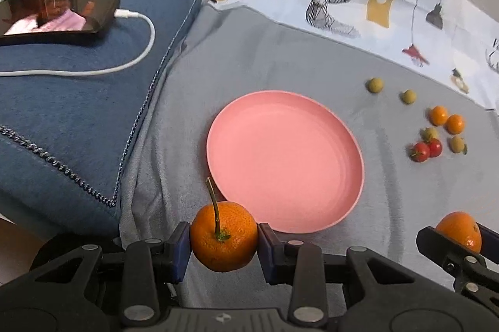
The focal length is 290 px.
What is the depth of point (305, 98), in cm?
38.9
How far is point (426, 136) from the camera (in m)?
0.405
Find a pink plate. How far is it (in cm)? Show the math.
Location: (285, 160)
Edges: (220, 112), (352, 209)
Apparent span = √((352 - 220)² + (209 - 112)²) = 164 px
Physical span ≈ 20.1 cm
Distance from the camera = focal length × physical span / apparent span = 290 × 20.1 / 164 = 35.5 cm
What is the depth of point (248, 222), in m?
0.133
